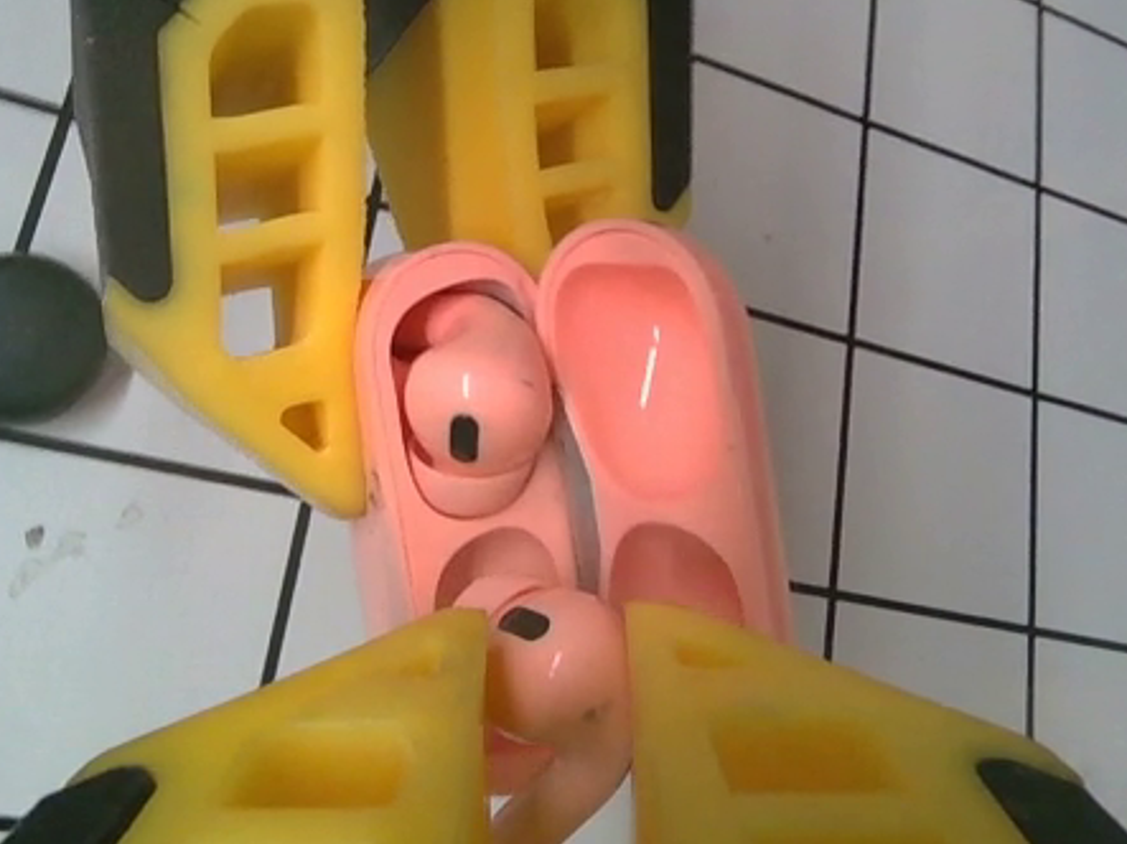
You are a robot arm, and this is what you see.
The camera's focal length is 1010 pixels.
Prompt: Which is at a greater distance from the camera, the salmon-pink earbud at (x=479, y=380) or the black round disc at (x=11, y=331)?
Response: The black round disc, I'd say.

